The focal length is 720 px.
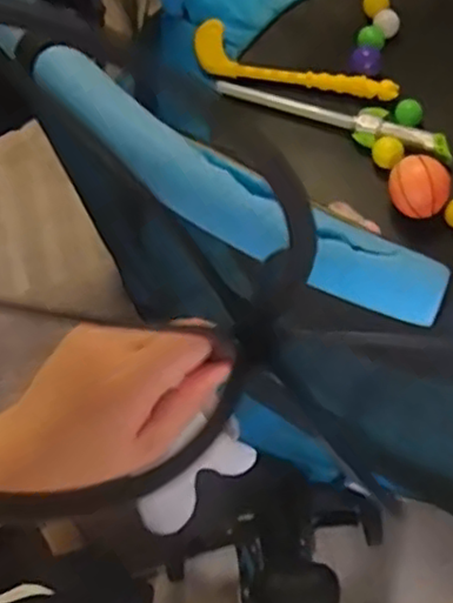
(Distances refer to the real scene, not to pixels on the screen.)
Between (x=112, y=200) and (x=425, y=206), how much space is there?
695 mm

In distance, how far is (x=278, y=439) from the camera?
112.0 cm

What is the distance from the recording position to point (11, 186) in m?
1.790

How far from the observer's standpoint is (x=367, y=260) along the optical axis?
0.430 m

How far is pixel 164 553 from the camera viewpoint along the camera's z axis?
51.45 inches

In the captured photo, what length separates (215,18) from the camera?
1.490 m

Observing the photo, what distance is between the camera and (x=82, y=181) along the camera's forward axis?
0.736 meters

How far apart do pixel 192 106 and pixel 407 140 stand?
455 mm

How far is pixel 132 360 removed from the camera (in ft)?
1.150

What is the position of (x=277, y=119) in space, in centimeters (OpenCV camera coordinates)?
(10.4, -36.8, 144.8)

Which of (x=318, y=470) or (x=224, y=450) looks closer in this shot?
(x=224, y=450)

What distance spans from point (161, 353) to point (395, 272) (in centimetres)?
16.1

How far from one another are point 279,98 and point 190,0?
302mm

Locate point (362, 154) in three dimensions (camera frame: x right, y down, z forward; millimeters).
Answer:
(265, -283, 1371)

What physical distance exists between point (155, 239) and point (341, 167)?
2.324 ft

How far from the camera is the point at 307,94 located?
1.441 metres

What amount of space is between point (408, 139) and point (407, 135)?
0.011m

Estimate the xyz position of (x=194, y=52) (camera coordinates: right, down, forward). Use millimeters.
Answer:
(-63, -516, 1496)

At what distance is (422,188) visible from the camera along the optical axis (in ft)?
4.106
